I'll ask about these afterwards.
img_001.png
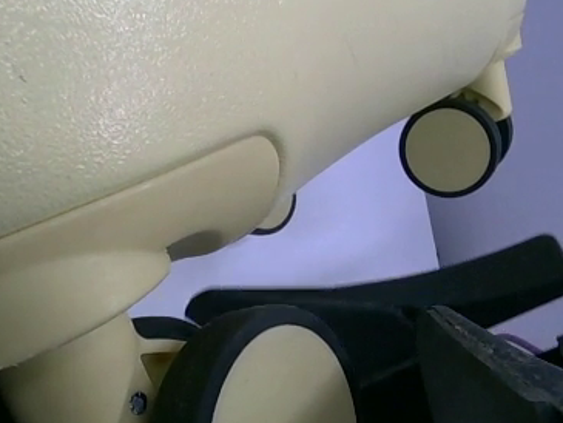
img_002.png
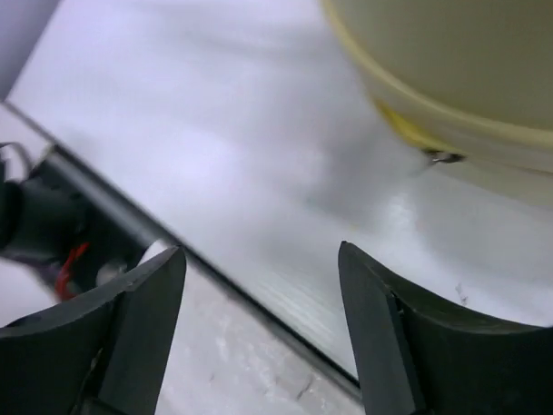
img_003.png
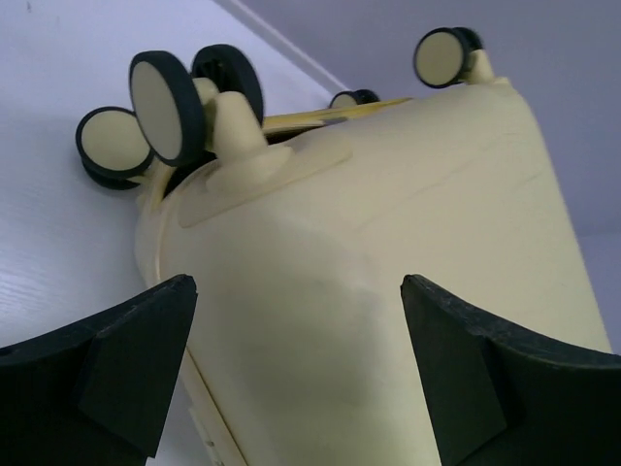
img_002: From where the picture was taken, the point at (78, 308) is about 84 millimetres away.
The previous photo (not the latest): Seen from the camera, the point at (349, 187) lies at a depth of 233 millimetres.
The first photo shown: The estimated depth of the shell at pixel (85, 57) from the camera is 76 millimetres.
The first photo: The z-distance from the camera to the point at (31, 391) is 92 millimetres.
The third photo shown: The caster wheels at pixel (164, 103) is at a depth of 171 millimetres.
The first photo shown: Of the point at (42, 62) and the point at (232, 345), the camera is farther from the point at (232, 345).
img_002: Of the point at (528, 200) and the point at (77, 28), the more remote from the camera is the point at (77, 28).
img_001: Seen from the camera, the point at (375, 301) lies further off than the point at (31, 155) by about 118 millimetres.
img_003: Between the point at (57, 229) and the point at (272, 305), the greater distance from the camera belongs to the point at (57, 229).
